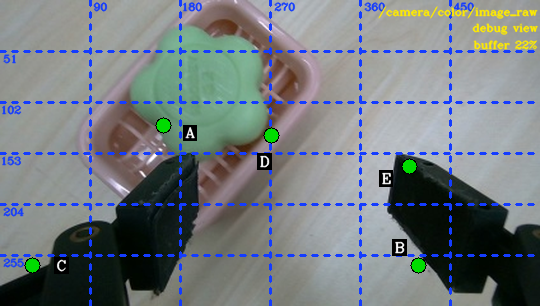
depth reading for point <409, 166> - 8.7 cm
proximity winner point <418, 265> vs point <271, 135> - point <271, 135>
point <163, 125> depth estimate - 12.5 cm
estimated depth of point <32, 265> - 16.5 cm
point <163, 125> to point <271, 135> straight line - 5.3 cm
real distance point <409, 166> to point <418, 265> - 12.0 cm
